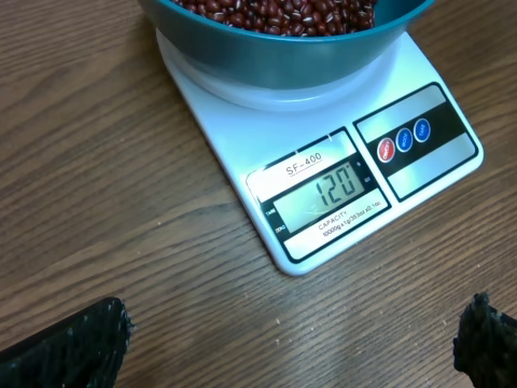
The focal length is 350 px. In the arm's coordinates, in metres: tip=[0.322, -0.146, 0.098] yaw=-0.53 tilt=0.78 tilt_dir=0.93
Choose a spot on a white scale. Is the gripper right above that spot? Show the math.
White scale: at (337, 151)
Where the gripper would land: (276, 314)
Offset right in the picture ≈ 0.033 m
Offset up in the picture ≈ 0.091 m
Picture right, in the arm's axes = (cos(yaw), sin(yaw)) = (cos(-0.53), sin(-0.53)) = (0.863, -0.506)
Picture up, in the arm's axes = (-sin(yaw), cos(yaw)) = (0.506, 0.863)
Move = offset right × picture right + offset up × picture up = 0.033 × (0.863, -0.506) + 0.091 × (0.506, 0.863) = (0.075, 0.062) m
Goal = tip + move = (0.322, -0.146) + (0.075, 0.062) = (0.397, -0.084) m
Length of the move = √(0.075² + 0.062²) = 0.097 m
Lined up (within 0.02 m)? 0.097 ≥ 0.02, so no
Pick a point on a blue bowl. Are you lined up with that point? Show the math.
Blue bowl: at (247, 57)
Where the gripper would land: (276, 314)
Offset right in the picture ≈ -0.019 m
Offset up in the picture ≈ 0.099 m
Picture right, in the arm's axes = (cos(yaw), sin(yaw)) = (cos(-0.53), sin(-0.53)) = (0.863, -0.506)
Picture up, in the arm's axes = (-sin(yaw), cos(yaw)) = (0.506, 0.863)
Move = offset right × picture right + offset up × picture up = -0.019 × (0.863, -0.506) + 0.099 × (0.506, 0.863) = (0.034, 0.095) m
Goal = tip + move = (0.322, -0.146) + (0.034, 0.095) = (0.356, -0.051) m
Length of the move = √(0.034² + 0.095²) = 0.101 m
Lined up (within 0.02 m)? 0.101 ≥ 0.02, so no
